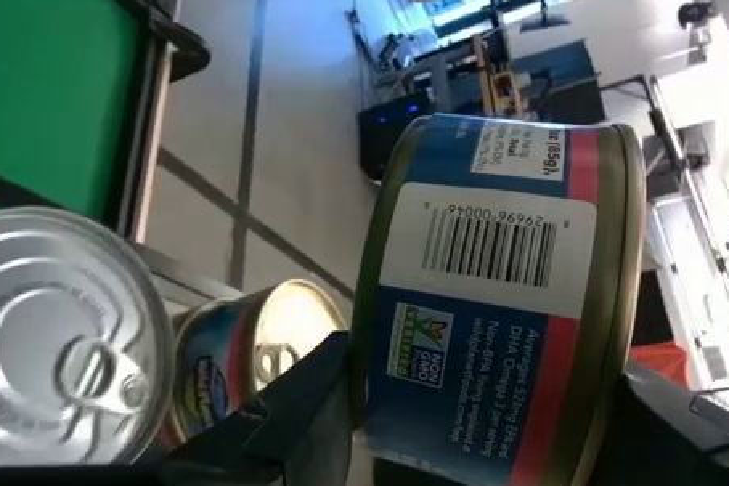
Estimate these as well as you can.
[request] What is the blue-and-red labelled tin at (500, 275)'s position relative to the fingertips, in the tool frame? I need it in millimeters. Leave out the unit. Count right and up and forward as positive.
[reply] (4, 24, -15)
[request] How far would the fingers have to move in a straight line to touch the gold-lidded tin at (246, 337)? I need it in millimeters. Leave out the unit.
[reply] 126
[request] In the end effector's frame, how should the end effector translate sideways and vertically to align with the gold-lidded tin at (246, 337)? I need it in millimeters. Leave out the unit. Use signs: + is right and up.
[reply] (-78, -43)
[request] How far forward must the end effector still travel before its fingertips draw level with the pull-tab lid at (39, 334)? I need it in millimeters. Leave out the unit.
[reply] 33
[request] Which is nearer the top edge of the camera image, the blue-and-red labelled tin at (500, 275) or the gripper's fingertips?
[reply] the blue-and-red labelled tin at (500, 275)
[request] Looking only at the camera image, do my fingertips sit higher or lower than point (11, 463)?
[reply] higher
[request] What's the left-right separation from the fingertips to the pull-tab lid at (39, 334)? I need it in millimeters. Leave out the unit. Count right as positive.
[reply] -116
